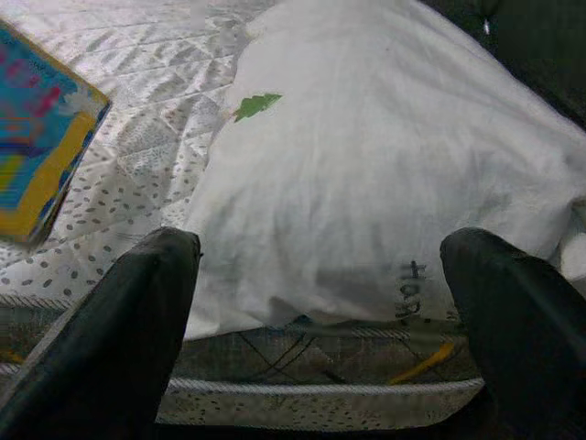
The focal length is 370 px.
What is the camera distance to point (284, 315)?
0.297 m

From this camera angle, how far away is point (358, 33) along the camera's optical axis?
37.8cm

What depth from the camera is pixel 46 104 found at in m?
0.323

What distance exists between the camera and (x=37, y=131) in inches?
12.23

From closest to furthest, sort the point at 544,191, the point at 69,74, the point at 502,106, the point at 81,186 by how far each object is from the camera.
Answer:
the point at 544,191, the point at 502,106, the point at 69,74, the point at 81,186

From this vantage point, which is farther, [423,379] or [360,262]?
[423,379]

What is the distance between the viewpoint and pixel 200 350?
32.2 centimetres

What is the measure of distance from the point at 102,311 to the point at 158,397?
0.090ft

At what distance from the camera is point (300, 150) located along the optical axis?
283 mm

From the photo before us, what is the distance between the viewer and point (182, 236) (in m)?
0.092

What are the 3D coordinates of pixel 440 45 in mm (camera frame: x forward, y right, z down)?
(369, 146, -171)

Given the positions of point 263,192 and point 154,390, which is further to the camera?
point 263,192

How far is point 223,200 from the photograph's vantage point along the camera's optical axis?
28.4 centimetres

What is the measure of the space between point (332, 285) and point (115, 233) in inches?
9.09

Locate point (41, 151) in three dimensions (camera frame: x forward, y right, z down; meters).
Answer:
(0.307, -0.208, -0.054)

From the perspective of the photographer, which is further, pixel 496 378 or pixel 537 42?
pixel 537 42

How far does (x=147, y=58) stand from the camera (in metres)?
0.647

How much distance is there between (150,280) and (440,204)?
228mm

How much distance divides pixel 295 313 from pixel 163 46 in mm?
604

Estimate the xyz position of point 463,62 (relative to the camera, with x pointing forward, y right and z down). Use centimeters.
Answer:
(34.6, 15.8, -14.4)

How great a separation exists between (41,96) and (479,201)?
14.34 inches

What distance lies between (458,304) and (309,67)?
0.989 ft

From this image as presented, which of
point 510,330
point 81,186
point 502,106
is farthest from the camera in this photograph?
point 81,186
